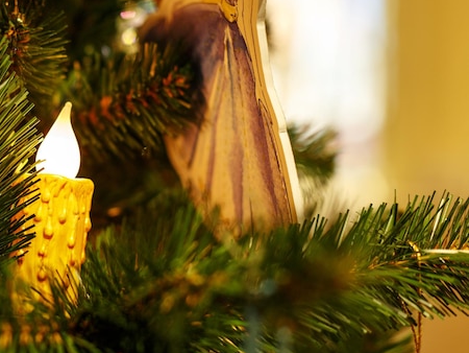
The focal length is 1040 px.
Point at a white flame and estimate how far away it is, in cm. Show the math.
Position in the image: (59, 147)
Opposite edges: (57, 173), (67, 102)
Apparent size = √((67 - 57)² + (173 - 102)²) = 72 px
Physical size ≈ 3.3 cm
Distance from the camera = focal length · physical size / apparent size = 1040 · 3.3 / 72 = 47.7 cm
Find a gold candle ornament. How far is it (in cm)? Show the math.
Position in the image: (57, 213)
Opposite edges: (49, 299), (68, 102)
Apparent size = √((68 - 49)² + (299 - 102)²) = 198 px
Physical size ≈ 8.6 cm
Distance from the camera = focal length · physical size / apparent size = 1040 · 8.6 / 198 = 45.2 cm
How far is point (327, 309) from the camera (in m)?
0.367
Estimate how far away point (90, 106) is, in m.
0.599
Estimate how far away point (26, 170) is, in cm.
43.3
